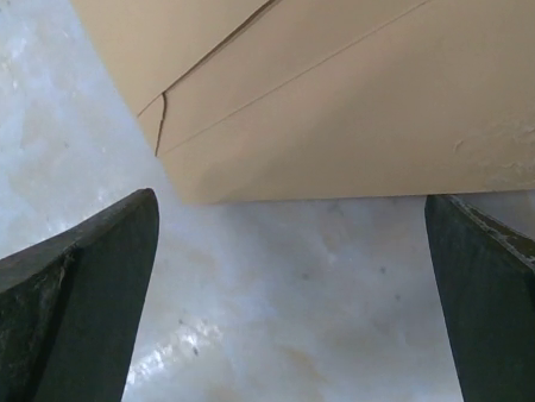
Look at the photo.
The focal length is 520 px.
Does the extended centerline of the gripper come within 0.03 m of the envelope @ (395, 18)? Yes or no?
No

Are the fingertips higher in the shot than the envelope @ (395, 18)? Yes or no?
No.

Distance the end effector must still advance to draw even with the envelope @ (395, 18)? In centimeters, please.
The along-axis distance from the fingertips to the envelope @ (395, 18) works out to 3.5 cm.

